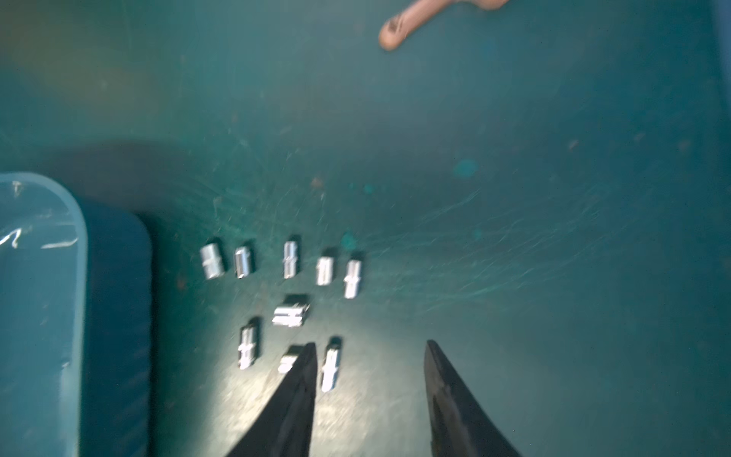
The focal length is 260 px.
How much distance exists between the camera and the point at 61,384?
0.646 ft

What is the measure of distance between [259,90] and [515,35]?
9.92 inches

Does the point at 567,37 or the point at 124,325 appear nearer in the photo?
the point at 124,325

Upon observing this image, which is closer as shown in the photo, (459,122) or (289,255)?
(289,255)

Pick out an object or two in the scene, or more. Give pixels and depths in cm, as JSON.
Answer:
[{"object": "sockets", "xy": [290, 314], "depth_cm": 20.6}]

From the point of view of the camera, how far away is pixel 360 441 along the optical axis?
0.636 ft

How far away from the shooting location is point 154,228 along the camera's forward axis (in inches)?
8.59

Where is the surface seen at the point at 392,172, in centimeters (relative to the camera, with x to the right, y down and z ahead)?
(2.6, -4.1, 22.8)

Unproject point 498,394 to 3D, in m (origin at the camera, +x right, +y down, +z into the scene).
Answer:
(0.105, 0.125, 0.199)

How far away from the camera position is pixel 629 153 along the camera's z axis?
0.757ft

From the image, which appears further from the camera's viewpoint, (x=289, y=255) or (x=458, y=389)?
(x=289, y=255)

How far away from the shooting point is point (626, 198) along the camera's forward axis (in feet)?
0.736

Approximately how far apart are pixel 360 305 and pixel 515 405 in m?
0.139

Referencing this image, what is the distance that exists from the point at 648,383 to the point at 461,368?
14.7 centimetres

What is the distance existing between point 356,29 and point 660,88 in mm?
293

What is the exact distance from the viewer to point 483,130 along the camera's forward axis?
0.769 feet

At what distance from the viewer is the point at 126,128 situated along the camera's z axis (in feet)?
0.765

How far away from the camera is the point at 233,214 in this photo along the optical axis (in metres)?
0.221
